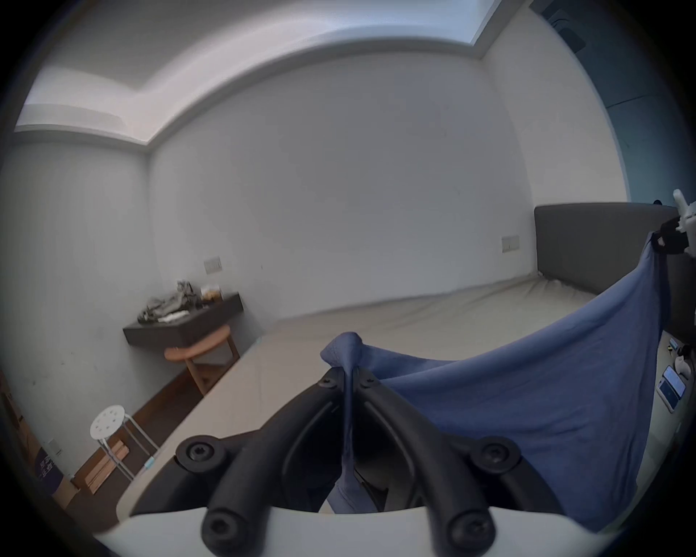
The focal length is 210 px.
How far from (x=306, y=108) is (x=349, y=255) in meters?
1.079

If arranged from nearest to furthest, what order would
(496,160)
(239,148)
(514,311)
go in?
1. (514,311)
2. (496,160)
3. (239,148)

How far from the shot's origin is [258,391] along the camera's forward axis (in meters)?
0.657

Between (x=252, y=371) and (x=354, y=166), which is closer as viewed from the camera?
(x=252, y=371)

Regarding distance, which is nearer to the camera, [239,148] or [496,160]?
[496,160]

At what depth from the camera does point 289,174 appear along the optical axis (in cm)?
118.7

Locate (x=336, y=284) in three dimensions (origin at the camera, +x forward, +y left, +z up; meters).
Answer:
(1.318, 0.077, -0.031)

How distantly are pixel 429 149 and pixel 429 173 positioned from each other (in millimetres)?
162

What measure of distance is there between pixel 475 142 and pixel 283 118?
4.360 ft

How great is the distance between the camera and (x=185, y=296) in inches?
47.59

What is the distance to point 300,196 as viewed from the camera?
1215 millimetres

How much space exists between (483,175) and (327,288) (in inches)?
51.40

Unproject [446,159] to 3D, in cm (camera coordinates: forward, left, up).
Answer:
(107.9, -62.8, 76.5)

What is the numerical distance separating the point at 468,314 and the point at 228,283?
1589mm

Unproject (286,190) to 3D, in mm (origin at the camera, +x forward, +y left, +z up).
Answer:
(1211, 400, 574)

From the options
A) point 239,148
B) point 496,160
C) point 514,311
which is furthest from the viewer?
point 239,148

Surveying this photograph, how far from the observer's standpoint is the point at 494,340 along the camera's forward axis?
0.654 metres

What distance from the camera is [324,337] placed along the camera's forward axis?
3.339 ft

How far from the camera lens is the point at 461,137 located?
1.027m

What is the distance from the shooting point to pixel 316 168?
1166 mm

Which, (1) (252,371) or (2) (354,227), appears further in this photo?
(2) (354,227)

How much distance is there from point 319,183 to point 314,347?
954 millimetres

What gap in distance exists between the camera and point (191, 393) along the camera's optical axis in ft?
4.332
